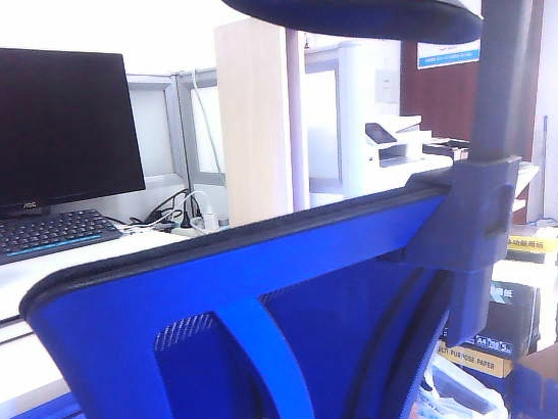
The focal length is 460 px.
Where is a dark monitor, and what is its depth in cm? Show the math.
Pixel: (51, 135)
Edges: (55, 51), (55, 203)
Apparent size = 203 - 51 = 152 px
Real size ≈ 32.0 cm
Depth = focal length × real size / apparent size = 460 × 32.0 / 152 = 96.8 cm
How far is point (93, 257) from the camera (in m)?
0.936
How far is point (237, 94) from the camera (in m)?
1.009
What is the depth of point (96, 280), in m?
0.223
